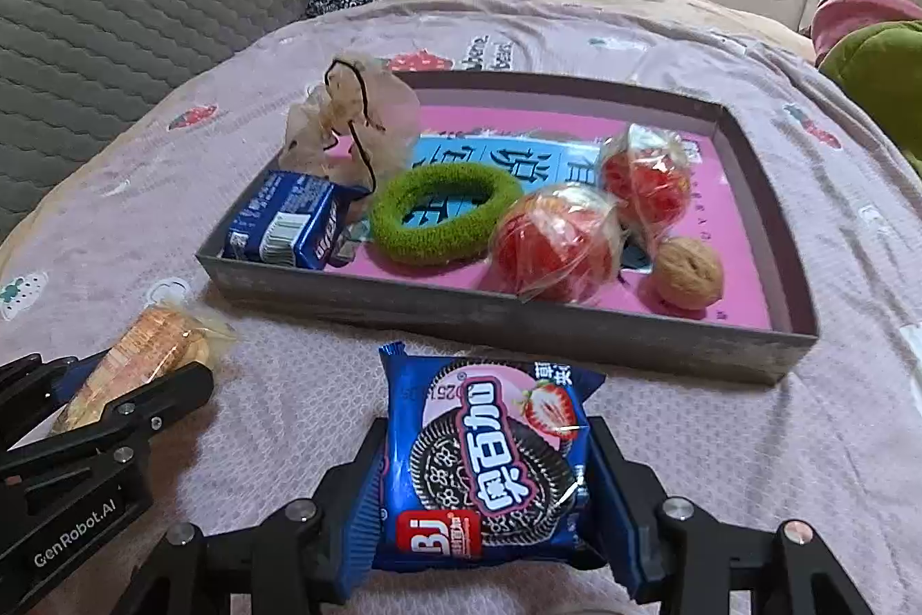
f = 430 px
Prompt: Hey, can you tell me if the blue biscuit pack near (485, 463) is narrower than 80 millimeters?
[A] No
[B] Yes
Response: B

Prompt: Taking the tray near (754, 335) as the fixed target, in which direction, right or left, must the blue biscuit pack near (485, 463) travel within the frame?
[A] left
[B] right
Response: B

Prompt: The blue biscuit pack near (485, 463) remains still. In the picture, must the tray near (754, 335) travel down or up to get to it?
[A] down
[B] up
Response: A

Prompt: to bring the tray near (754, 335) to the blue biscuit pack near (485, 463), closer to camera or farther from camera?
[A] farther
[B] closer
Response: B

